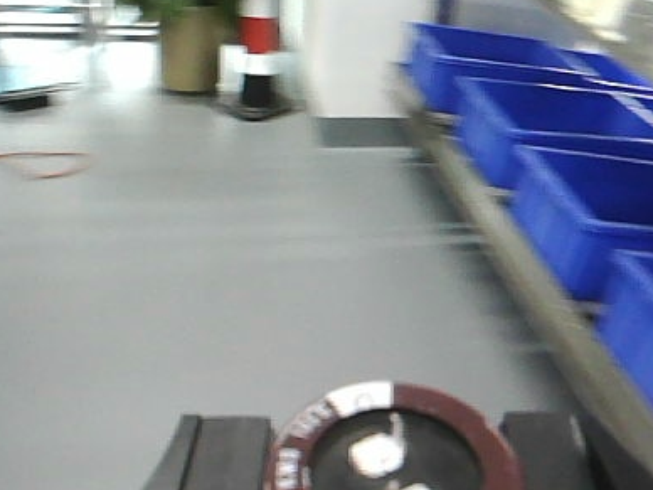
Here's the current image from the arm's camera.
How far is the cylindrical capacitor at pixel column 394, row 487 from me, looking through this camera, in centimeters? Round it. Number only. 10
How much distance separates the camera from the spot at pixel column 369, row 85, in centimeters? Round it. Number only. 269
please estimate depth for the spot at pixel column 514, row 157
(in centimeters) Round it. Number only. 177
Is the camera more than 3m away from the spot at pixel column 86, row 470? no
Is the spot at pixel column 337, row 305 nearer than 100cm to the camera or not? no
